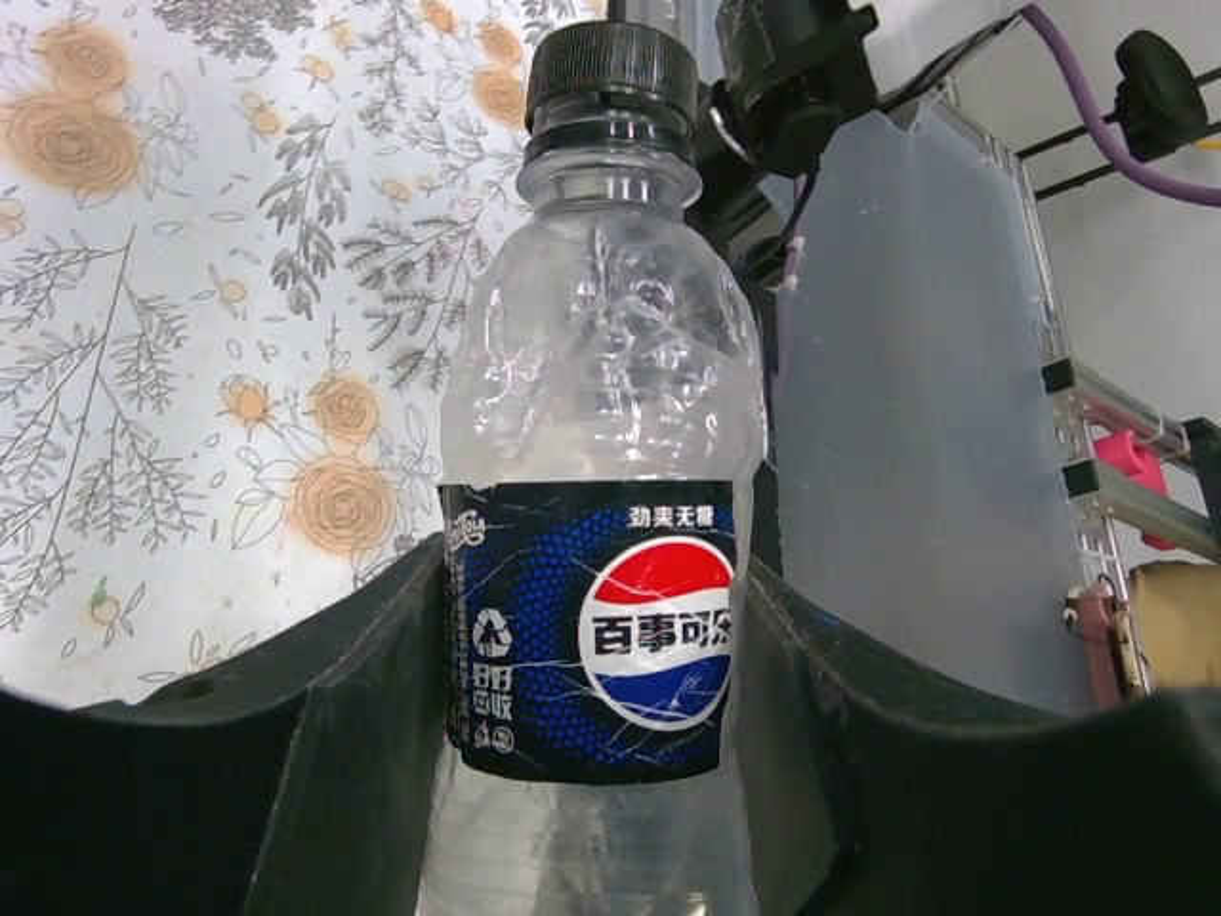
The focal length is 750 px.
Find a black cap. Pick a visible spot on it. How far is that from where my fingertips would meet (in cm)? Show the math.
Where the fingertips would meet: at (588, 555), depth ≈ 14.9 cm
Black cap: at (617, 58), depth ≈ 11.5 cm
Forward = object depth - fingertip depth = 11.5 - 14.9 = -3.4 cm
Right of the fingertips ≈ 0.5 cm
Down from the fingertips ≈ -8.1 cm
Total distance = √(forward² + right² + down²) = √((-3.4)² + 0.5² + (-8.1)²) = 8.8 cm
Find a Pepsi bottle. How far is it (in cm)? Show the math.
Location: (603, 434)
Edge pixels: (444, 467), (754, 472)
Apparent size = √((754 - 444)² + (472 - 467)²) = 310 px
Real size ≈ 4.5 cm
Depth = focal length · real size / apparent size = 750 · 4.5 / 310 = 10.9 cm
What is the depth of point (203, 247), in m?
0.299
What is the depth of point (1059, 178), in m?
2.215
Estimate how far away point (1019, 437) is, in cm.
65.5
